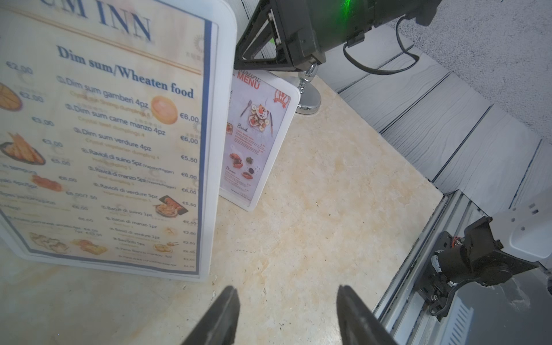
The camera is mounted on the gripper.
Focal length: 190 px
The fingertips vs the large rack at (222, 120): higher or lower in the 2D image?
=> The fingertips are lower in the 2D image.
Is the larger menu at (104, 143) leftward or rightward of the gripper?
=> left
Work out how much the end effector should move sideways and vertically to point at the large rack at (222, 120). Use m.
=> 0.046 m left and 0.061 m up, roughly.
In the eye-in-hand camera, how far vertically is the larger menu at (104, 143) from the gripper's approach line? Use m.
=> About 0.045 m up.
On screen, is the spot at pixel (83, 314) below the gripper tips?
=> Yes.
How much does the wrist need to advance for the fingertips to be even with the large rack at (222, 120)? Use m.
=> 0.090 m or so.
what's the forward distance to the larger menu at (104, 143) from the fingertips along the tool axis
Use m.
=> 0.090 m.
